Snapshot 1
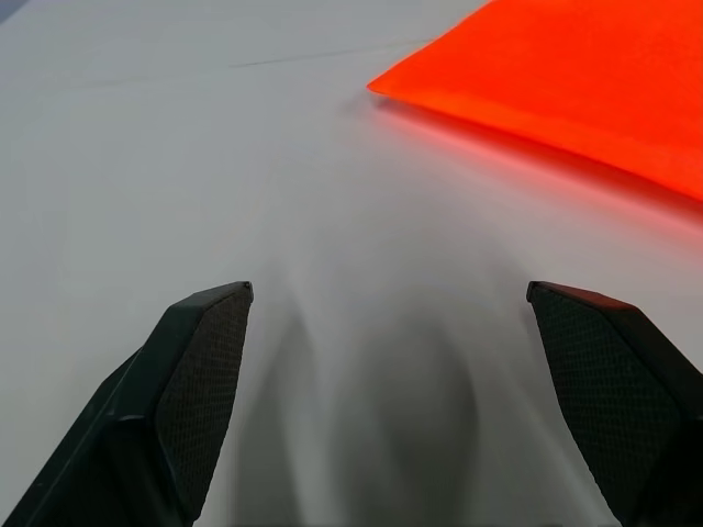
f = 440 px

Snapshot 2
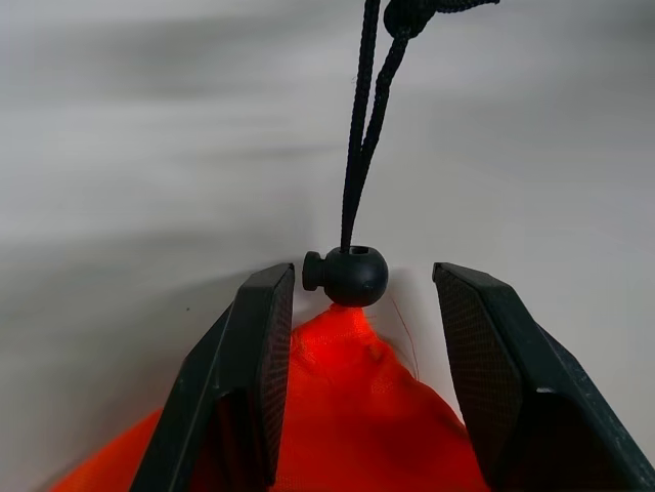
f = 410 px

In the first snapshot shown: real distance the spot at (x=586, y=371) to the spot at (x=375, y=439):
5.3 cm.
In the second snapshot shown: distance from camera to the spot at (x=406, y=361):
10.7 cm.
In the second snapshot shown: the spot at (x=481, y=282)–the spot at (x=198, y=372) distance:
5.5 cm.
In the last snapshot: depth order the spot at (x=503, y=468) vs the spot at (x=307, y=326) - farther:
The spot at (x=307, y=326).
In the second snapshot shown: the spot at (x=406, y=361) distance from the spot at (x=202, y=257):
6.9 cm.
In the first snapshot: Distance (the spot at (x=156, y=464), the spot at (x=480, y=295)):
9.8 cm.
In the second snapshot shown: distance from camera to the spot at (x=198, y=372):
6.3 cm.
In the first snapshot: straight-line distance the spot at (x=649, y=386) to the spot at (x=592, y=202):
10.3 cm.
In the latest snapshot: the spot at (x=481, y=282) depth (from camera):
8.0 cm.
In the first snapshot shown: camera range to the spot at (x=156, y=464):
5.9 cm.
